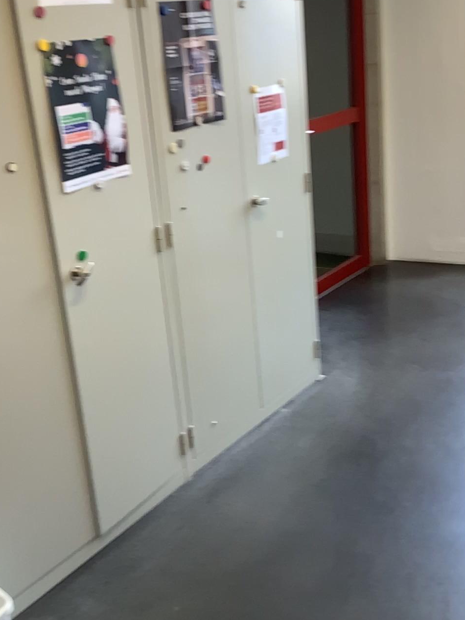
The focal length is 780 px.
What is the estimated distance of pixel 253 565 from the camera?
2.47 meters

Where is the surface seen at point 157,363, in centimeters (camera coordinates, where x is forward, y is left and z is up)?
(282, 27, -19)

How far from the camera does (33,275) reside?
2.26 meters

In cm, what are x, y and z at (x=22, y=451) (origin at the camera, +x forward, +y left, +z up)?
(231, 62, -42)

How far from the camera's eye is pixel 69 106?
2.28 meters

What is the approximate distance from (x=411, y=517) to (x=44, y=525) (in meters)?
1.19

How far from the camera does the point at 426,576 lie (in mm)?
2362

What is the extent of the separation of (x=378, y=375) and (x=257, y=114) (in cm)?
138

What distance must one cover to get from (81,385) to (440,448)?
4.68ft

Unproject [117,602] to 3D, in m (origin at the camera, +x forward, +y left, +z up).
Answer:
(2.36, 0.34, -0.87)

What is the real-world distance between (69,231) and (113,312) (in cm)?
35

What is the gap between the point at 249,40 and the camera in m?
3.02

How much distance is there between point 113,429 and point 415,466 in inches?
44.3

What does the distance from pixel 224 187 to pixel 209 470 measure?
3.59ft

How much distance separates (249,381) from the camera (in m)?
3.36

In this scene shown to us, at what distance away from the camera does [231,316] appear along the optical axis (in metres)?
3.19

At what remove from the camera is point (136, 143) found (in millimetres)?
2566

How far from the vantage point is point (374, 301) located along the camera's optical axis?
15.2 feet
